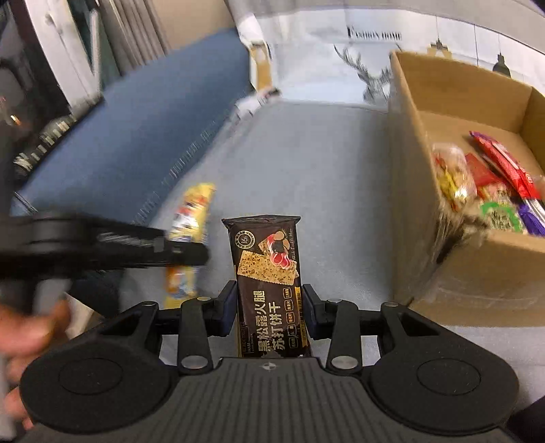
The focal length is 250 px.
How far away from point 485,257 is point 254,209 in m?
0.242

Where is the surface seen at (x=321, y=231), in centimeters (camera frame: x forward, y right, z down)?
(26.0, 5.4, 0.3)

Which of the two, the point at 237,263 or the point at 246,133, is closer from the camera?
the point at 237,263

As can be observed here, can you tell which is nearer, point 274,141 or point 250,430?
point 250,430

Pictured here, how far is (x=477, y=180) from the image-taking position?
214 mm

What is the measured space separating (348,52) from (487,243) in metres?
0.556

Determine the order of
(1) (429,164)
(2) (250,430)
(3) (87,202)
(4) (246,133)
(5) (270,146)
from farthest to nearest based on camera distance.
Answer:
(4) (246,133), (5) (270,146), (3) (87,202), (1) (429,164), (2) (250,430)

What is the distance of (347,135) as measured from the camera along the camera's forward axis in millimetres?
361

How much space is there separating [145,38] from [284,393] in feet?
3.413

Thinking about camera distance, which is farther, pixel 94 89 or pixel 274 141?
pixel 94 89

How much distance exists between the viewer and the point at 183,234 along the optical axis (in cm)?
19.9

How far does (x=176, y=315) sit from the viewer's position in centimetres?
8.8

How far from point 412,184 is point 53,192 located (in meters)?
0.328

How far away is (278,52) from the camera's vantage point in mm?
511

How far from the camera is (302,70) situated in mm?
510

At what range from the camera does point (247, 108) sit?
0.472 m

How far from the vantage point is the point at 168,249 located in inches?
6.69

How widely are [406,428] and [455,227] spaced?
93 millimetres

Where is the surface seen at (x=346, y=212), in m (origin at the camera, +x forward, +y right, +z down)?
(0.269, 0.084, -0.018)

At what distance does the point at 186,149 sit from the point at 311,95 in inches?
11.60

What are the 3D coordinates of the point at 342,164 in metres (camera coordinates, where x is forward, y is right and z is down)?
(0.322, 0.096, -0.086)

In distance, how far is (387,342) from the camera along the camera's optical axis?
7.0 cm

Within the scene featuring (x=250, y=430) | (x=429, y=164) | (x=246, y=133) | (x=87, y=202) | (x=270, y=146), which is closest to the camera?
(x=250, y=430)
